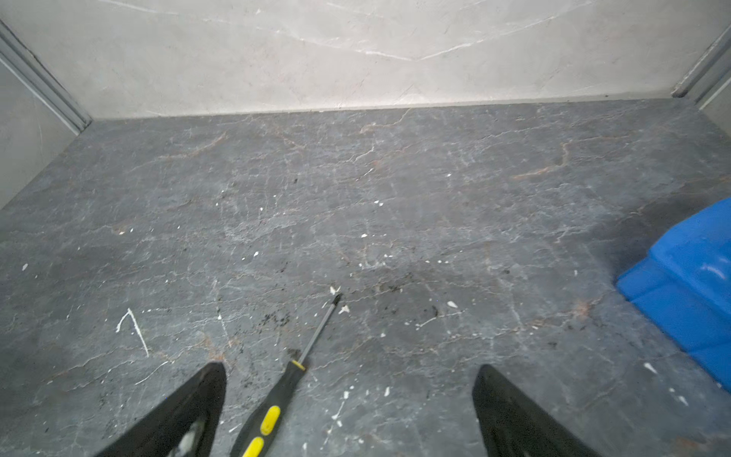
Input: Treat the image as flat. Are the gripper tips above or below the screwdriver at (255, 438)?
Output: Above.
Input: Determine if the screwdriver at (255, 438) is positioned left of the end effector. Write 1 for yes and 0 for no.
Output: 1
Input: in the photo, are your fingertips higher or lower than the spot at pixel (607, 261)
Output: Lower.
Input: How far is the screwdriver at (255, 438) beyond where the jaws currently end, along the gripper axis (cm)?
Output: 5 cm.
